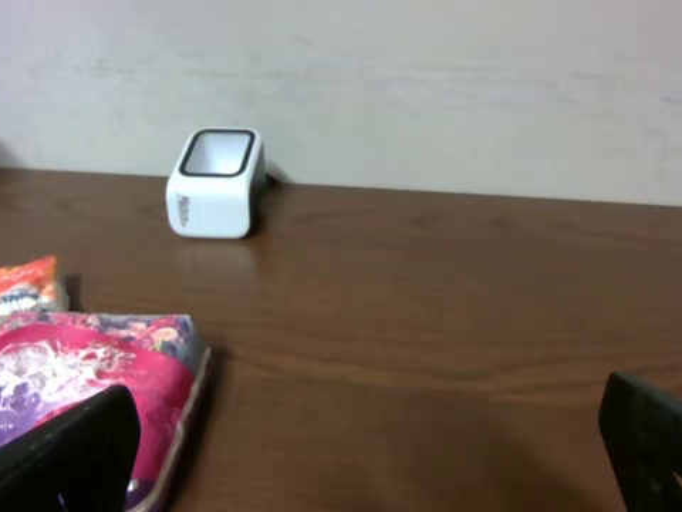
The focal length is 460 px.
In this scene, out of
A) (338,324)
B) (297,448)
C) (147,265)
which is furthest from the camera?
(147,265)

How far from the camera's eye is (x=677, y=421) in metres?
0.073

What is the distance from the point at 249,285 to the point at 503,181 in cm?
35.9

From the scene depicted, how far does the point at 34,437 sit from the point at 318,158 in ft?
1.853

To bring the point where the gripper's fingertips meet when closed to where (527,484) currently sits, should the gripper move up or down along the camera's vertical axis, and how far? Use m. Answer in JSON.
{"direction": "down", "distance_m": 0.095}

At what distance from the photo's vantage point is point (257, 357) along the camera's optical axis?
34.8cm

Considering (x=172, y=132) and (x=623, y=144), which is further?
(x=172, y=132)

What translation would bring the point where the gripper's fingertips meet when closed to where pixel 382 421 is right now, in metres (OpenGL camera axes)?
(0.023, -0.072, -0.200)

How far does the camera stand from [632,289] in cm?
41.2

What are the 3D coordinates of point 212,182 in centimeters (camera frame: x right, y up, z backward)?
(-13.0, 7.5, -47.5)

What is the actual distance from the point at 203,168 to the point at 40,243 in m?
0.189

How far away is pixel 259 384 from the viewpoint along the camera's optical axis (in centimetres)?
32.4

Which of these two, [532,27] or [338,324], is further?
[532,27]

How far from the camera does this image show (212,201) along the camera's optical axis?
477 mm

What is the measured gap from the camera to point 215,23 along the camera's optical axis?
1.796 ft

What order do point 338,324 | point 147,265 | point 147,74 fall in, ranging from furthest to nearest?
point 147,74
point 147,265
point 338,324

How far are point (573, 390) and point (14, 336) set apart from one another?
35.9cm

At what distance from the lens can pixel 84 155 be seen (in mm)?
666

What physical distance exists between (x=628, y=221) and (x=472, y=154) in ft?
0.656

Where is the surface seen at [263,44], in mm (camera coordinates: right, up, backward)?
(-92, 252, -551)

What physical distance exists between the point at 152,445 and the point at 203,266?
24.3 centimetres

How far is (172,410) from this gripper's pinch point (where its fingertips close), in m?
0.193

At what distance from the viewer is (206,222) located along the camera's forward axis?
49.0 centimetres

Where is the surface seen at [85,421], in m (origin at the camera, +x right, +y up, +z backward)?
(-0.043, -0.028, -0.079)

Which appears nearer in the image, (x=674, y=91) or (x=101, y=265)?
(x=101, y=265)

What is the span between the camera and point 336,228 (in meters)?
0.520

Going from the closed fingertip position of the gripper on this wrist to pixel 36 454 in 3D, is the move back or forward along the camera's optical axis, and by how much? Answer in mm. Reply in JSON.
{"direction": "back", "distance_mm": 27}
